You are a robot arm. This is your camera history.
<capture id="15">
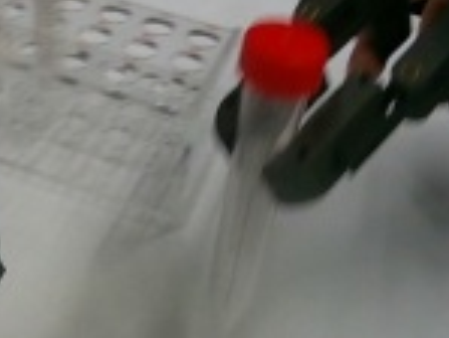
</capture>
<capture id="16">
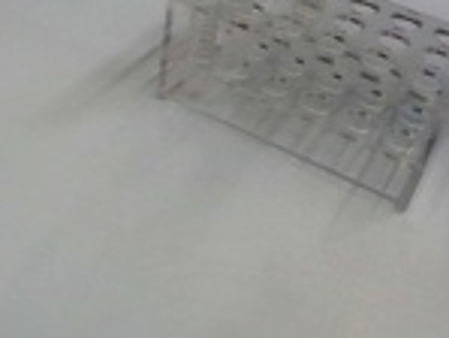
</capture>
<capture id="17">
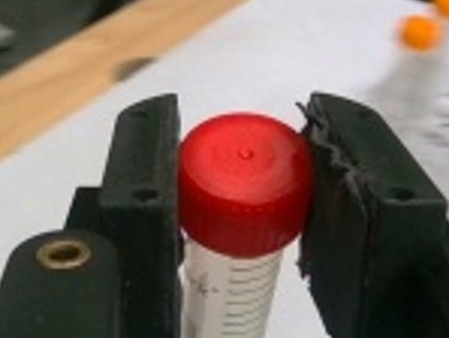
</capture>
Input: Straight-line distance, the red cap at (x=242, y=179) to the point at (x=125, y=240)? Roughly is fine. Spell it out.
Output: One inch.
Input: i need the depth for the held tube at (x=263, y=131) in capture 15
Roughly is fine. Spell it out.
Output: Seven inches.
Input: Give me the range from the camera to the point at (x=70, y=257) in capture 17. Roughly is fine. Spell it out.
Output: Three inches.
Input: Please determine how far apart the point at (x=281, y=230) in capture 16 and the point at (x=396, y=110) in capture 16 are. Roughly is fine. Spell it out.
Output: Three inches.
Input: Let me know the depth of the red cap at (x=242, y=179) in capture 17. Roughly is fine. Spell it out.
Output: Four inches.
